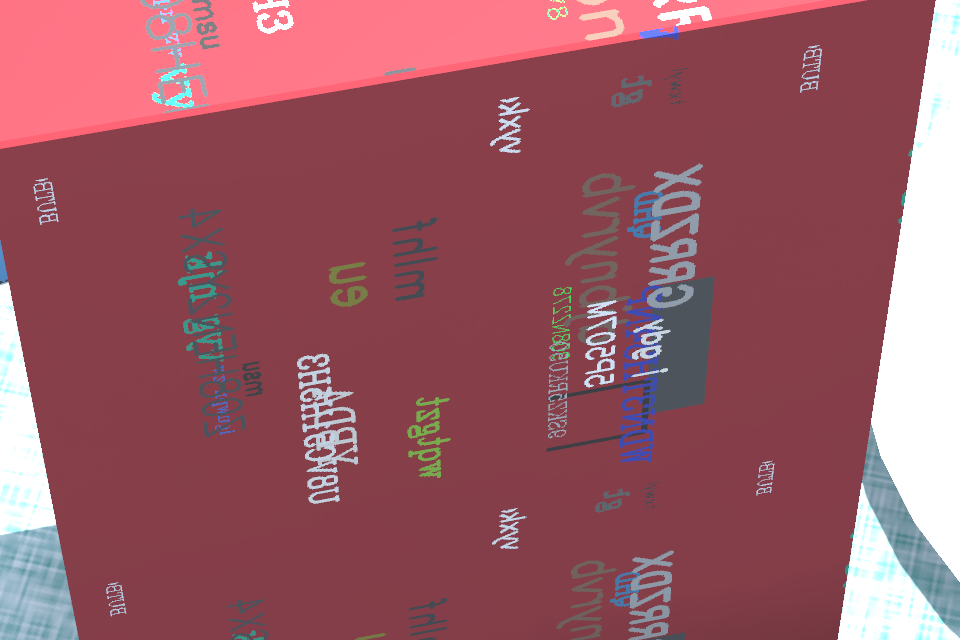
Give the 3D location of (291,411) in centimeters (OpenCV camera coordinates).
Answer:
(-3.3, 1.6, 63.3)

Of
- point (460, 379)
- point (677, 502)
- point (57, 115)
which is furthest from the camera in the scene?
point (677, 502)

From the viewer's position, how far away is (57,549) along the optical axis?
763mm

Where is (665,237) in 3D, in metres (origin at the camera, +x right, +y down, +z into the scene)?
(0.031, -0.014, 0.614)

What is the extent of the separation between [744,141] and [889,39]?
31 mm

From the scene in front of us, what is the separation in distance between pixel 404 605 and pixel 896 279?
0.491 ft

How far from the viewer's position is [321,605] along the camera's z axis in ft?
2.26

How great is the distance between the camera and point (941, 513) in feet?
2.46

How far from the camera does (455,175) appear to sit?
58.7 centimetres

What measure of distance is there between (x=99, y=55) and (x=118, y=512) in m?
0.11

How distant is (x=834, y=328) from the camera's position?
649mm

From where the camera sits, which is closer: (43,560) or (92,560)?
(92,560)

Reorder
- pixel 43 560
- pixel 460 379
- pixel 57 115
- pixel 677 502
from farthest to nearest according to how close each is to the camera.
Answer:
1. pixel 43 560
2. pixel 677 502
3. pixel 460 379
4. pixel 57 115

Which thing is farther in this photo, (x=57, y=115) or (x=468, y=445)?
(x=468, y=445)

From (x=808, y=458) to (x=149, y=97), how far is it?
17.8 centimetres

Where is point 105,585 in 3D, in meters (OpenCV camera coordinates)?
(-0.069, 0.049, 0.667)

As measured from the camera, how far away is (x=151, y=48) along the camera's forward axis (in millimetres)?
566

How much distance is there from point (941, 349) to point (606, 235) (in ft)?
0.60

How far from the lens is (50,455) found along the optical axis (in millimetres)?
628

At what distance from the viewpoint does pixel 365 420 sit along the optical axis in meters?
0.64

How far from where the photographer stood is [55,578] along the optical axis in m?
0.76

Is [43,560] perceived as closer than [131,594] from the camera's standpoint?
No
